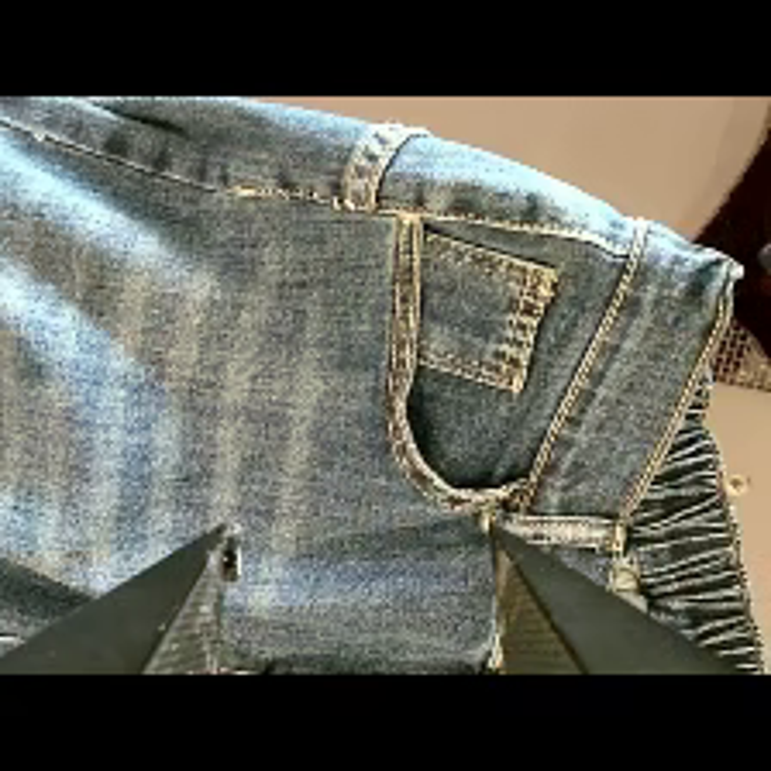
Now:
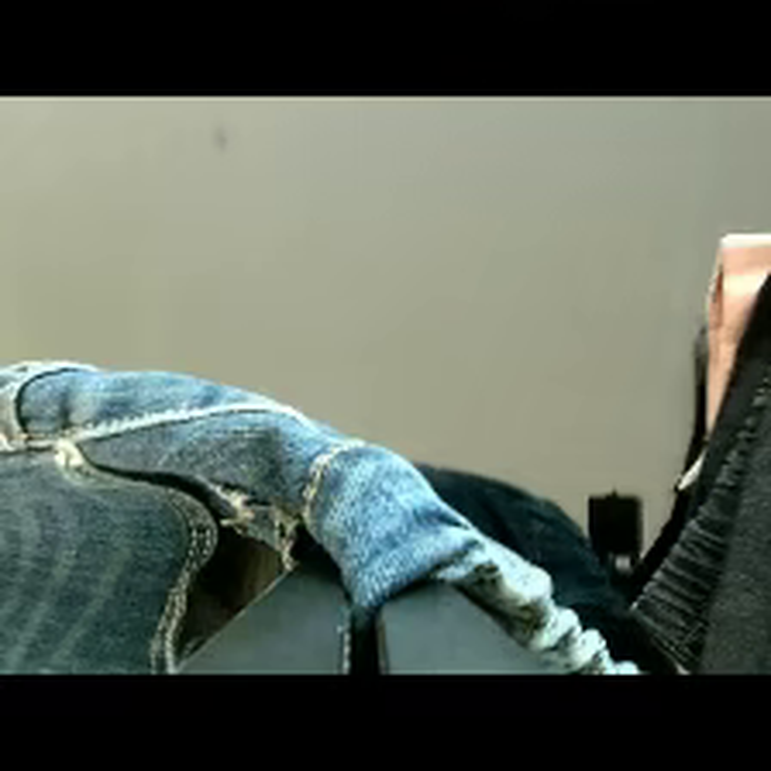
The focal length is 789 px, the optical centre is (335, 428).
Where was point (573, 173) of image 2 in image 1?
out of view
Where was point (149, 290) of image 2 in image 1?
out of view
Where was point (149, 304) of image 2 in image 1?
out of view
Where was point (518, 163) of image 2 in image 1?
out of view
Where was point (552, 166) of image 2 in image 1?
out of view
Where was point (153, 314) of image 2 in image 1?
out of view
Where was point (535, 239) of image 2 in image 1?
out of view
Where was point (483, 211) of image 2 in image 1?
out of view
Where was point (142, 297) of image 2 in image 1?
out of view
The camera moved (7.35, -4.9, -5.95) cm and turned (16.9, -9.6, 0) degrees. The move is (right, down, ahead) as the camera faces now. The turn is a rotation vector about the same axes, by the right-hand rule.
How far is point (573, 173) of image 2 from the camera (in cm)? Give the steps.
Match in image 1: out of view, so can't triangulate
Depth by eye ≈ 32.5 cm
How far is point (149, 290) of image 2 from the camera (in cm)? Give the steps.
Match in image 1: out of view, so can't triangulate
Depth by eye ≈ 36.8 cm
